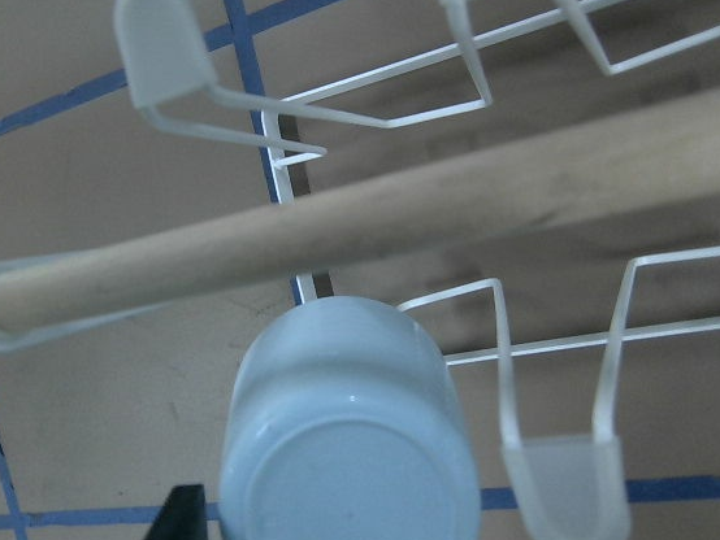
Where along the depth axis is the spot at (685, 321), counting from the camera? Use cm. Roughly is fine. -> 24 centimeters.
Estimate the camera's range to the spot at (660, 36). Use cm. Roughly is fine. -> 23 centimeters.
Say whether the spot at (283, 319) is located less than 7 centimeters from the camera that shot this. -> No.
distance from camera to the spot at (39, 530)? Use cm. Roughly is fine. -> 38 centimeters.
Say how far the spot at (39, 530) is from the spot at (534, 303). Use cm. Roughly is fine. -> 34 centimeters.
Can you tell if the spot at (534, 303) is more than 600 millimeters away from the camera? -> No.
